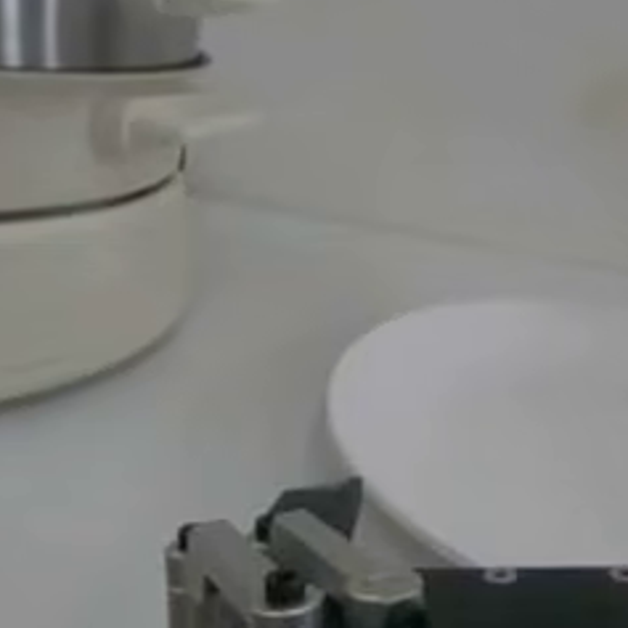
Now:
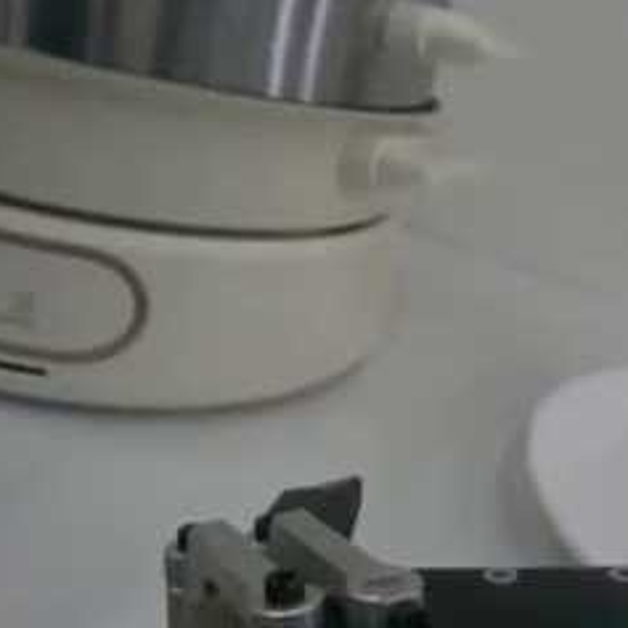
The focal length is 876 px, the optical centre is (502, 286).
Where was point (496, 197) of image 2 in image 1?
[315, 160]
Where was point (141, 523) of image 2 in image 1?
out of view
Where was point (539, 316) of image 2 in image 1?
[364, 275]
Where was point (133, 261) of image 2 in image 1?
out of view
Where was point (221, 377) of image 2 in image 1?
out of view
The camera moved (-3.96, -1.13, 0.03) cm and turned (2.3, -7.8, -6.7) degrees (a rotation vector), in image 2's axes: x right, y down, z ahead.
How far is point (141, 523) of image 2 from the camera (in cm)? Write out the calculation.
Same point in image 1: out of view, so can't triangulate
Estimated depth ≈ 32.0 cm
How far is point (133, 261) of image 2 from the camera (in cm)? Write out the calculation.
Same point in image 1: out of view, so can't triangulate
Estimated depth ≈ 35.6 cm
